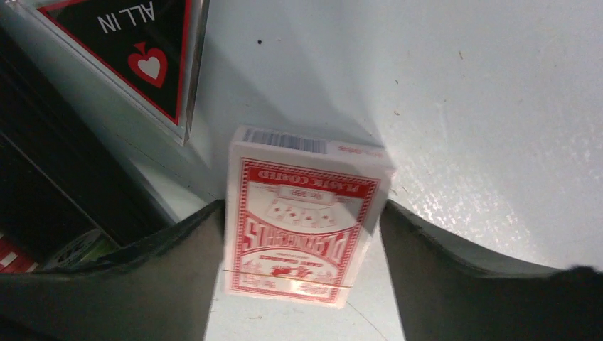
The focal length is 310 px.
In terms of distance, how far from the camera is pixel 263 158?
0.115m

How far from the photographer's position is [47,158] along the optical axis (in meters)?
0.102

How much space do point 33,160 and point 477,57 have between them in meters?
0.157

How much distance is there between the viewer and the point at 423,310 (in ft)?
0.312

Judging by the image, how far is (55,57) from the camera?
113 millimetres

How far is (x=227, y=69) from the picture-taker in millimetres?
115

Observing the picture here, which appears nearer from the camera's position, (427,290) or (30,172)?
(427,290)

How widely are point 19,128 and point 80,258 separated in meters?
0.054

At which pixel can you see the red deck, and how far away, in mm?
[302,235], 135 mm

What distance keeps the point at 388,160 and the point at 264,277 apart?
0.082 meters

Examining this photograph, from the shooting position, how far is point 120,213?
12.1 centimetres

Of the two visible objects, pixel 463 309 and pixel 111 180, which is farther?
pixel 111 180

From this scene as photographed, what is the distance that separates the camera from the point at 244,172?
0.118 m

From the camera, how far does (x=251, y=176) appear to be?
11.9 centimetres

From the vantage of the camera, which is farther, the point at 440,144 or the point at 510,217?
the point at 510,217

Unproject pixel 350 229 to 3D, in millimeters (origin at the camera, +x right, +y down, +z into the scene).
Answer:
(20, 25, 132)

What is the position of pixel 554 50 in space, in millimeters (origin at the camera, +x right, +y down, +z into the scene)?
(91, -44, 111)

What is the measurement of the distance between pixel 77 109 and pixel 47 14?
0.036m
